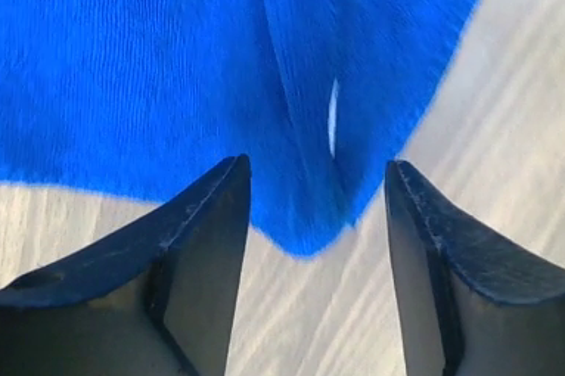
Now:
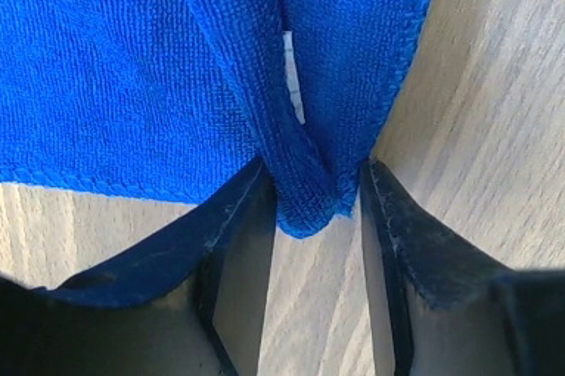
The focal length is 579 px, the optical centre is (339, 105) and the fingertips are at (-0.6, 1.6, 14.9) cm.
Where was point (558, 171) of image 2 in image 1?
[528, 198]
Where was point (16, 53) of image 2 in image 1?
[86, 74]
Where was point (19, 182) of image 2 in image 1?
[63, 186]
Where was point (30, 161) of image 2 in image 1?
[76, 169]
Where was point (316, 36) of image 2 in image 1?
[358, 79]
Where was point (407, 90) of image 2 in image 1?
[421, 129]
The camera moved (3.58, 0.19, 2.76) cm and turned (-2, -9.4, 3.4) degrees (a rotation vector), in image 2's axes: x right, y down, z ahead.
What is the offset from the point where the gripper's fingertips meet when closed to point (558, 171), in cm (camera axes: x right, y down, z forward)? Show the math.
In image 1: (528, 198)
Lens distortion: small
With the camera's turn undone = (528, 198) rotated by (2, 9.4, -3.4) degrees = (644, 168)
Parallax in x = 644 - 558 = 86 px
Pixels from centre = 644 - 339 = 305 px
Depth = (focal length * move right - pixels from centre * move ahead) / parallax = (579 * 3.58 - 305 * 2.76) / 86 = (2072.82 - 841.8) / 86 = 1231.02 / 86 = 14.3 cm
Right of the camera = (x - centre x) * depth / focal length = (558 - 339) * 14.3 / 579 = 5.4 cm
Down from the camera = (y - centre y) * depth / focal length = (171 - 105) * 14.3 / 579 = 1.6 cm
From the fingertips = (right, down, depth) - fingertips = (5.4, 1.6, 14.3) - (-0.6, 1.6, 14.9) = (6.0, 0.0, -0.6) cm
Between the fingers? no
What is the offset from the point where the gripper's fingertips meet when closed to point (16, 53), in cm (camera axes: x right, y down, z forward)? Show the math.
In image 1: (86, 74)
Lens distortion: small
With the camera's turn undone = (86, 74) rotated by (2, 9.4, -3.4) degrees = (190, 67)
Parallax in x = 190 - 16 = 174 px
Pixels from centre = 190 - 339 = -149 px
Depth = (focal length * move right - pixels from centre * move ahead) / parallax = (579 * 3.58 - (-149) * 2.76) / 174 = (2072.82 - (-411.24)) / 174 = 2484.06 / 174 = 14.3 cm
Right of the camera = (x - centre x) * depth / focal length = (16 - 339) * 14.3 / 579 = -8.0 cm
Down from the camera = (y - centre y) * depth / focal length = (53 - 105) * 14.3 / 579 = -1.3 cm
From the fingertips = (right, down, depth) - fingertips = (-8.0, -1.3, 14.3) - (-0.6, 1.6, 14.9) = (-7.4, -2.9, -0.6) cm
Between the fingers? no
